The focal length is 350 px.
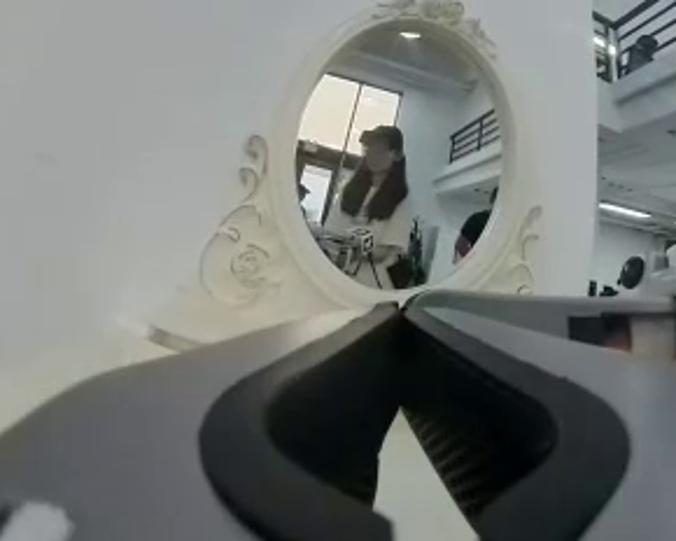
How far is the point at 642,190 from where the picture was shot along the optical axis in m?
3.94

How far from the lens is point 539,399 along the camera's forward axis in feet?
0.23

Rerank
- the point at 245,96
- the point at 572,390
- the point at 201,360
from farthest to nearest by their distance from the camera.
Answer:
1. the point at 245,96
2. the point at 201,360
3. the point at 572,390

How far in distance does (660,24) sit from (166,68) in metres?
4.55

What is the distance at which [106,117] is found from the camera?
0.62 metres

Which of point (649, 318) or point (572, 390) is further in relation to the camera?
point (649, 318)

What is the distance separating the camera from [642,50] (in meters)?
2.30

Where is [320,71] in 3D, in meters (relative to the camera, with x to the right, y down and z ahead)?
(-0.046, -0.386, 0.618)

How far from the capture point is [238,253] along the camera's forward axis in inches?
25.18

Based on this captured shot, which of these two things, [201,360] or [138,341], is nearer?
[201,360]

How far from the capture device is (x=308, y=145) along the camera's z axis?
0.66m

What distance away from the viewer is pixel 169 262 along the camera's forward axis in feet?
2.19

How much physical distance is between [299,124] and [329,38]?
200 mm

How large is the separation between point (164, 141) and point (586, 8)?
1.27 m

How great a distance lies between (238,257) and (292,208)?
5.02 inches

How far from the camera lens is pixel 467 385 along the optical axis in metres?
0.09

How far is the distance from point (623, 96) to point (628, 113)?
0.17 meters

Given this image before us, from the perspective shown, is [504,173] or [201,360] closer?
[201,360]

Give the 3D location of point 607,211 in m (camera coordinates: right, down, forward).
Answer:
(3.701, -0.574, 4.028)

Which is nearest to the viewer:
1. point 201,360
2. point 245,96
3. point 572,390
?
point 572,390

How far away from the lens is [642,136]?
2.54 m

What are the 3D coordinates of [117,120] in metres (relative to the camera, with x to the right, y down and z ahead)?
(-0.458, -0.267, 0.625)

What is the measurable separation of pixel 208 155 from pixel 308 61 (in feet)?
0.89
